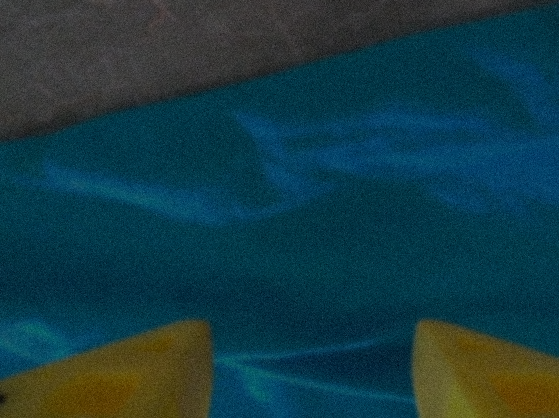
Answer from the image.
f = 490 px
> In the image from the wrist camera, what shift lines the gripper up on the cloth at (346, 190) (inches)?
right: 0.4, up: 0.3
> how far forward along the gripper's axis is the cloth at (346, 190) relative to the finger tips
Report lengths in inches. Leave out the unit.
1.9
